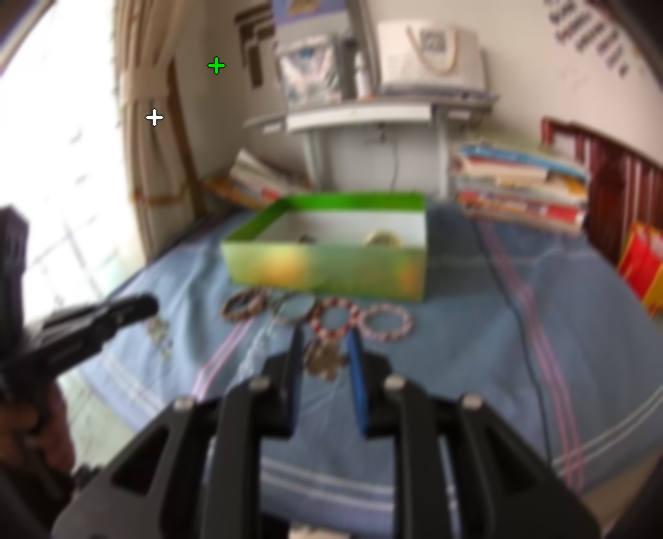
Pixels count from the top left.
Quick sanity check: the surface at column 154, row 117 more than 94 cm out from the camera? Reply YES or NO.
NO
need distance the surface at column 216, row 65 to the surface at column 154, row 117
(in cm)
Just about 35.5 cm.
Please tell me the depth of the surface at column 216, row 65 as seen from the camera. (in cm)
About 56.5 cm.
